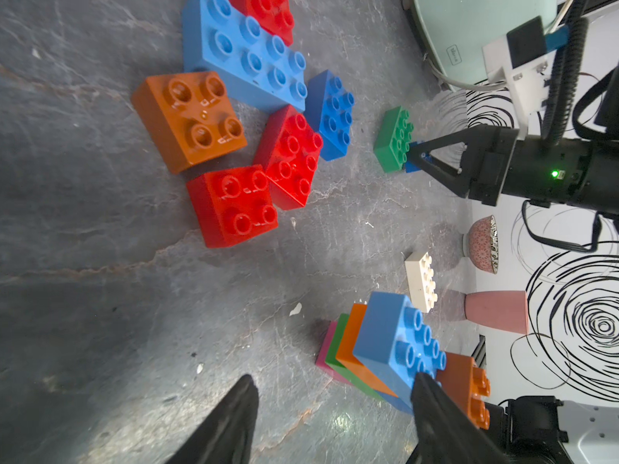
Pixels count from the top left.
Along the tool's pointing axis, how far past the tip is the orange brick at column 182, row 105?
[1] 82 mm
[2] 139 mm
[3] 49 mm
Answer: [3]
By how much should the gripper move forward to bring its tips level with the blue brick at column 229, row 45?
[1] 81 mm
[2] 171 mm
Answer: [1]
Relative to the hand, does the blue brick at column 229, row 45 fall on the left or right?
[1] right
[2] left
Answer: [2]
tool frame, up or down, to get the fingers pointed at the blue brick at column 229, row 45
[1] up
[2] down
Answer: [1]
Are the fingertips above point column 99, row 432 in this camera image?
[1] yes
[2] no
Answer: [1]
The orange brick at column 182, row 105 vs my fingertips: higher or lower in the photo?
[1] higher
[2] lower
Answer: [1]
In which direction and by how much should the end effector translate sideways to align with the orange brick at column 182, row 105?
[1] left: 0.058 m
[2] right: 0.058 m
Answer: [1]
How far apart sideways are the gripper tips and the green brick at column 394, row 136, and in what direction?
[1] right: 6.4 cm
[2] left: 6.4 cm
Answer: [1]
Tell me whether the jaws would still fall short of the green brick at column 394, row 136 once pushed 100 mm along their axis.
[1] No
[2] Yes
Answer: [2]
